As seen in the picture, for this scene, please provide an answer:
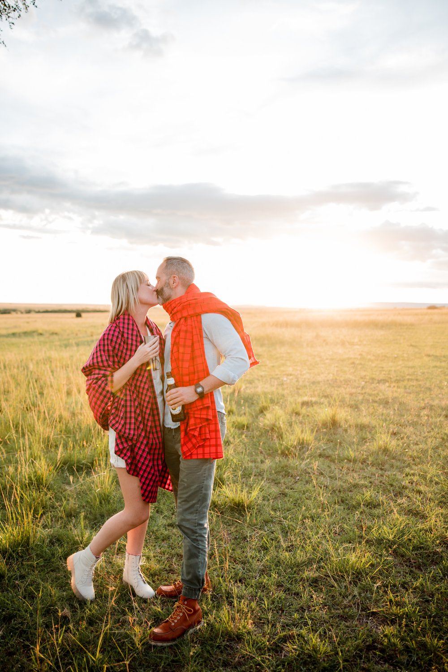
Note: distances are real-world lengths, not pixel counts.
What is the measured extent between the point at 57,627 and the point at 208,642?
3.69 ft

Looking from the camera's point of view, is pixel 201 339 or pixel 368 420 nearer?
pixel 201 339

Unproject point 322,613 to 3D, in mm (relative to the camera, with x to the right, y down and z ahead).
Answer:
(740, 2085, 2973)

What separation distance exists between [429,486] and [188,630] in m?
3.57

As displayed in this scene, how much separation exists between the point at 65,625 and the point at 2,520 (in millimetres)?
1764

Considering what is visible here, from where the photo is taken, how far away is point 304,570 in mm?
3443

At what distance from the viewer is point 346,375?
40.9 feet

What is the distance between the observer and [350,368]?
13656 mm

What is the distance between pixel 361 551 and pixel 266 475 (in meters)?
1.88

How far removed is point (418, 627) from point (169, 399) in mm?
2366

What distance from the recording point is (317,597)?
3.13 meters

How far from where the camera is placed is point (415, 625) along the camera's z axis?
2.80 meters

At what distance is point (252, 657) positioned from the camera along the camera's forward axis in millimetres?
2637

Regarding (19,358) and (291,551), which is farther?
(19,358)

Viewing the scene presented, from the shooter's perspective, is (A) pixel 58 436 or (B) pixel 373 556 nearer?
(B) pixel 373 556

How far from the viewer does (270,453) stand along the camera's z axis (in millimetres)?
6109

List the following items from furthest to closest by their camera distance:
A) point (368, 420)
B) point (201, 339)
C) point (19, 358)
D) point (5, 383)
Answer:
1. point (19, 358)
2. point (5, 383)
3. point (368, 420)
4. point (201, 339)

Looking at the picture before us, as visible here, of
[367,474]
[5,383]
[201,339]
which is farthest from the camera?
[5,383]

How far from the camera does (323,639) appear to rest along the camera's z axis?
2.74 m

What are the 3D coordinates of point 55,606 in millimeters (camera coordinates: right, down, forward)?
(-1310, 2105, 3076)

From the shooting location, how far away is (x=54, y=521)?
423 cm

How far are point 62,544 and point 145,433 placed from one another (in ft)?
6.06

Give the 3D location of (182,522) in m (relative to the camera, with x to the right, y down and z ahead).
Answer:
(-0.29, 1.30, 2.76)
